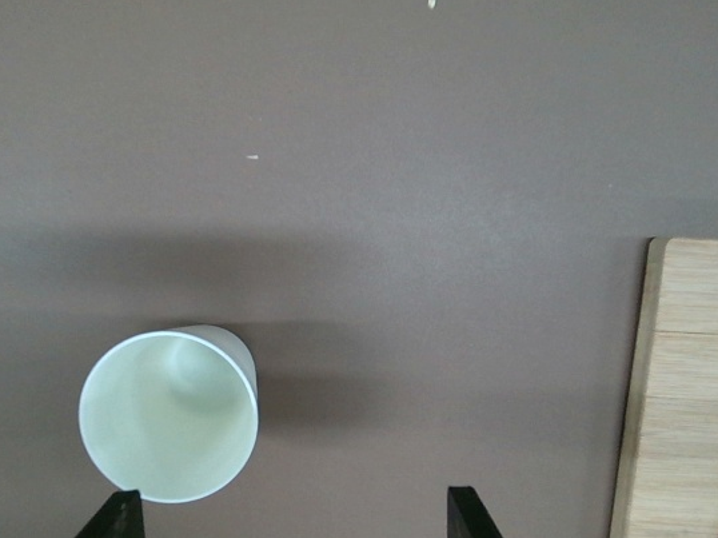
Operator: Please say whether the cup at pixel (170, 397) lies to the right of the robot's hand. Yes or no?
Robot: No.
